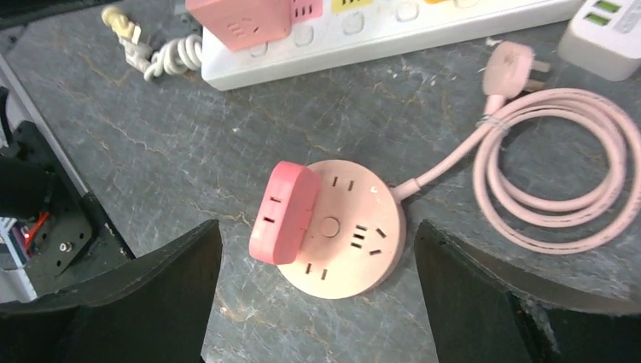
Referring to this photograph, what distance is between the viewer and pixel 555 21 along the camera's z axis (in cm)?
26.5

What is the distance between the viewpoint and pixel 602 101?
23.5 cm

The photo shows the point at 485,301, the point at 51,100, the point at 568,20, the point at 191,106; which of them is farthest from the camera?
the point at 51,100

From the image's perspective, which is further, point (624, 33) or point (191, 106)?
point (191, 106)

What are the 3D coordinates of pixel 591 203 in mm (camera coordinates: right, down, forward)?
(174, 14, 235)

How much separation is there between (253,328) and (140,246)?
0.483 ft

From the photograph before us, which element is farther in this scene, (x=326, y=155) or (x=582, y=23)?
(x=326, y=155)

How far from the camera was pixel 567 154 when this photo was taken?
9.77 inches

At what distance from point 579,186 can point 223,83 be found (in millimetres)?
294

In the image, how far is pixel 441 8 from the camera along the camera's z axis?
267mm

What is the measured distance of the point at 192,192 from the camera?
352 millimetres

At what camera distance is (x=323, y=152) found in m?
0.312

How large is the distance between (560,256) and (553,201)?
0.120 ft

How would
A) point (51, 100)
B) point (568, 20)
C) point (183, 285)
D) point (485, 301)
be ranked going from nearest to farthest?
point (485, 301), point (183, 285), point (568, 20), point (51, 100)

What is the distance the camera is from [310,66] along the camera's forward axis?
0.316m

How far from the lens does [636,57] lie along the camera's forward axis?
218mm

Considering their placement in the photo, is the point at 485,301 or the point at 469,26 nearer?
the point at 485,301

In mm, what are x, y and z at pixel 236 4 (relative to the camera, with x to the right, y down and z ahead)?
(-61, -128, 268)

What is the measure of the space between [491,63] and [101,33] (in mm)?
436

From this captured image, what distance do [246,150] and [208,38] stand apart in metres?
0.108

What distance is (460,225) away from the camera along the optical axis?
26.4cm

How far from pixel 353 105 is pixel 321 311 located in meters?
0.169

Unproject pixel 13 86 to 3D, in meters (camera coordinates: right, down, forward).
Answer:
(-0.405, -0.124, 0.484)
